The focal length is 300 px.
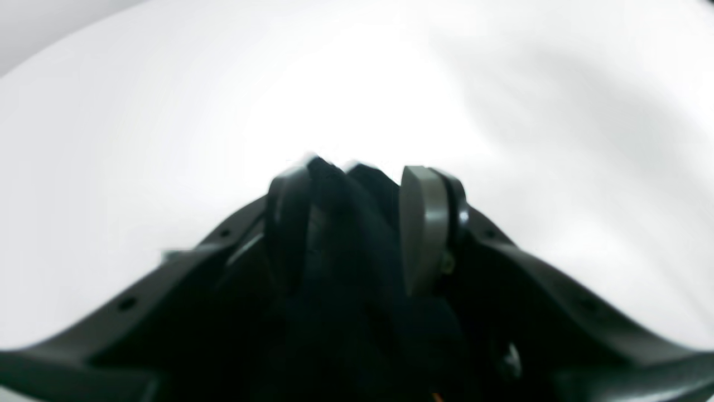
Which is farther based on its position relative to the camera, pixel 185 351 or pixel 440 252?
pixel 440 252

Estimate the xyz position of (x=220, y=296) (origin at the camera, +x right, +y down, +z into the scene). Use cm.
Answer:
(-3.4, 2.2, 7.2)

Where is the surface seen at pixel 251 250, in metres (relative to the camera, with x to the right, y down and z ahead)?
(-0.030, 0.013, 0.082)

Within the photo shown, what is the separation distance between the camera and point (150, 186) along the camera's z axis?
0.801ft

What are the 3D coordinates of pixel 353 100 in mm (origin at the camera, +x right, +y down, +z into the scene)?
(-9, -92, 268)

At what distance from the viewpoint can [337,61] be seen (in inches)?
11.45

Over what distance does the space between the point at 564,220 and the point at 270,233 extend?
20.7 cm

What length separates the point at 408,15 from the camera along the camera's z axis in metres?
0.31

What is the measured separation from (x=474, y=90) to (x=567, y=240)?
14.3 cm

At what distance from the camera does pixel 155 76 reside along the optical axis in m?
0.30

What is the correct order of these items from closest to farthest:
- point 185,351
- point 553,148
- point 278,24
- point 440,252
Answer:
1. point 185,351
2. point 440,252
3. point 553,148
4. point 278,24

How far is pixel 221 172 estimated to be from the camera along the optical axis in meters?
0.24

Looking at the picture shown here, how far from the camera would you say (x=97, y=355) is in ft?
0.15

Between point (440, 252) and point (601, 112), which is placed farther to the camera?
point (601, 112)

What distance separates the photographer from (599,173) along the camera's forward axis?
223 millimetres

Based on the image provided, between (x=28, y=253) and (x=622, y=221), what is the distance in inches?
17.05

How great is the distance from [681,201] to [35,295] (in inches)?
18.01

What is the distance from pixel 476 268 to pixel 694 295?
0.20 meters

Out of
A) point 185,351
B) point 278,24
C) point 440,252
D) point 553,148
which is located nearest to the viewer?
point 185,351

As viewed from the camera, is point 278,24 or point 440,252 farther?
point 278,24

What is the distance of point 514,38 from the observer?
0.29 meters

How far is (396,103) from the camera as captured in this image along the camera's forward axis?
0.26 m
